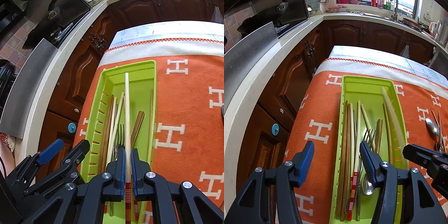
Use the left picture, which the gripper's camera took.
[request] How far is the surface at <71, 177> from me, looking through this camera?
[reply] 9.2 cm
[request] How far is the surface at <121, 90> from me, looking through this camera?
[reply] 26.1 cm
[request] How far is the surface at <80, 41> from me, looking through this camera?
[reply] 43.4 cm
